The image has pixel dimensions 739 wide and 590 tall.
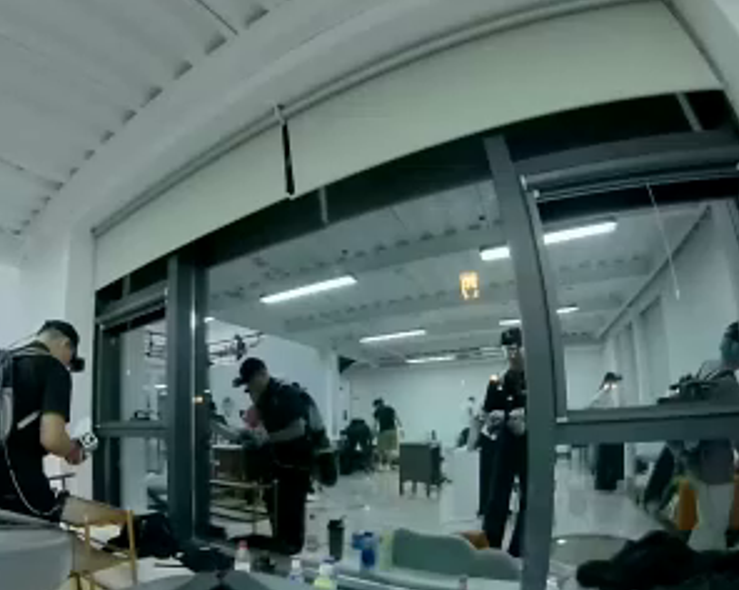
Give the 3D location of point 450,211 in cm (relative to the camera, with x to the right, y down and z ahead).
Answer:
(76.1, -77.9, 379.7)

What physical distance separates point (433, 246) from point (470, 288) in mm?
1144

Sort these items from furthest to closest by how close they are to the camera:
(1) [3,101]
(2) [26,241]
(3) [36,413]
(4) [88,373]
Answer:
(2) [26,241] → (4) [88,373] → (1) [3,101] → (3) [36,413]

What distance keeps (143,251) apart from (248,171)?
87.6 cm

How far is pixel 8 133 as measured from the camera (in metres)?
1.718

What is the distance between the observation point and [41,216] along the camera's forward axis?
8.092 ft

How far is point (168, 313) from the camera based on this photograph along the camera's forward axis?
6.384 feet

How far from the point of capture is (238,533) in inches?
71.51

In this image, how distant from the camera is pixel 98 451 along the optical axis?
201.6 centimetres

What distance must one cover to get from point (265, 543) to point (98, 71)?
9.038 ft

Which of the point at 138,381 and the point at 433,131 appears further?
the point at 138,381

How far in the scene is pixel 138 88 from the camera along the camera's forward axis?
186.1 cm

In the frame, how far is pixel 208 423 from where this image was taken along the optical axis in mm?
1898

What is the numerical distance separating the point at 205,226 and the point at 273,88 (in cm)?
75.4

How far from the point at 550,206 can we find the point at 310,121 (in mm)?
1082

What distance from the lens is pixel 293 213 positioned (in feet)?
6.843

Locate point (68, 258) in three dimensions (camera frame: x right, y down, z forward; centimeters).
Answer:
(-208.9, -39.2, 220.7)

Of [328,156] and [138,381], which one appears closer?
[328,156]

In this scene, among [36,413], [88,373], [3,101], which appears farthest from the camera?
[88,373]

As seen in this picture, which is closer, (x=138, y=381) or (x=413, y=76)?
(x=413, y=76)

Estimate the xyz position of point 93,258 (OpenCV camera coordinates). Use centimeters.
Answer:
(-200.0, -38.8, 238.9)

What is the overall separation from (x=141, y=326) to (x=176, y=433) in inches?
37.67

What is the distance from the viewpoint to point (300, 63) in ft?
5.426
